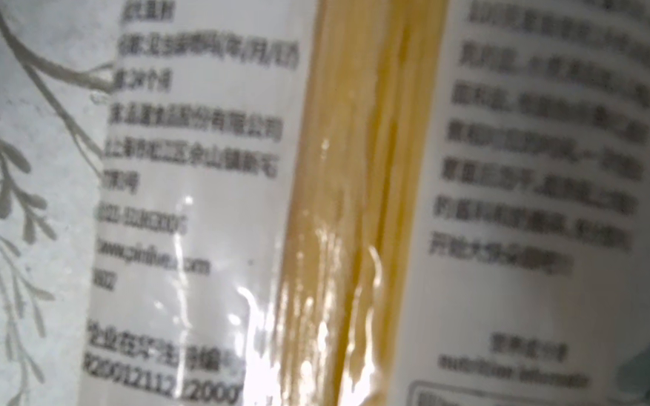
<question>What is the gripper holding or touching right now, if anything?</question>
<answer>No gripper contact visible</answer>
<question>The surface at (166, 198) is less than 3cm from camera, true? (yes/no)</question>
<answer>No</answer>
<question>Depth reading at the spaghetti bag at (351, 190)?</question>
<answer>~6.3cm</answer>
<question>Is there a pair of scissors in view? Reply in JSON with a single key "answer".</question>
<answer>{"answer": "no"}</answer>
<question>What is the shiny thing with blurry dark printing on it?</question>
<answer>It is a plastic package of long, thin yellow noodles that look like spaghetti.</answer>
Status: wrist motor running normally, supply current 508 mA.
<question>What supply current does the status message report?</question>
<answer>508 mA</answer>
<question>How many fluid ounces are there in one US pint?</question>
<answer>There are 16 US fluid ounces in one US pint.</answer>
